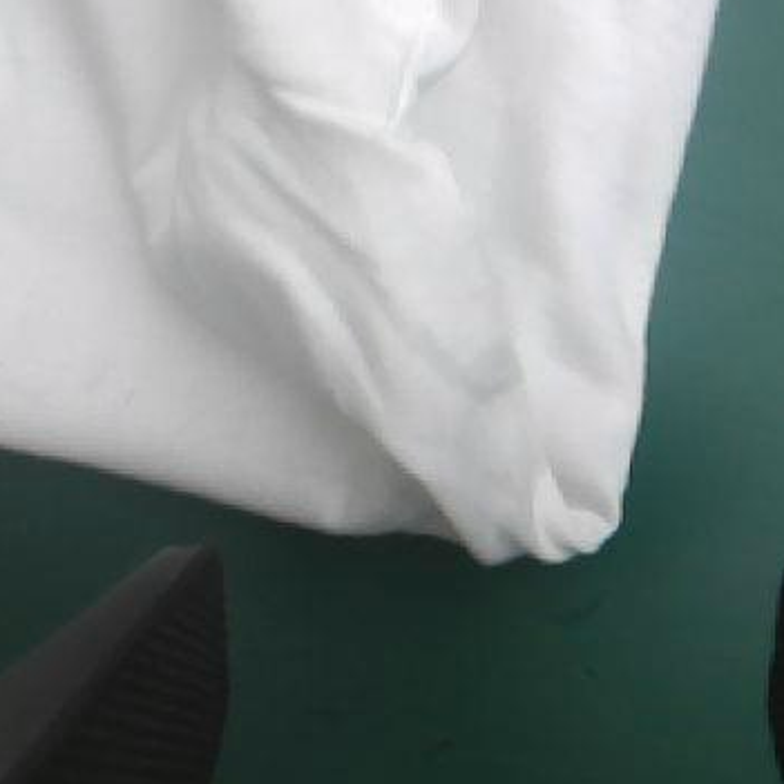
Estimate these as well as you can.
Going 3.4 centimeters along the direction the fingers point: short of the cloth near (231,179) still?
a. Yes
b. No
a. Yes
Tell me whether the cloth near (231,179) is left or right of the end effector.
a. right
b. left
b. left
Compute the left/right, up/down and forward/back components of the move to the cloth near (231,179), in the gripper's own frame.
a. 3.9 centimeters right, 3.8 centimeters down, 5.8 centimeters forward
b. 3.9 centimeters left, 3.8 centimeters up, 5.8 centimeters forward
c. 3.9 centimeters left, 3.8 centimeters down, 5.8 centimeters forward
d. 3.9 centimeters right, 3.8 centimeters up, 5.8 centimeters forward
b. 3.9 centimeters left, 3.8 centimeters up, 5.8 centimeters forward
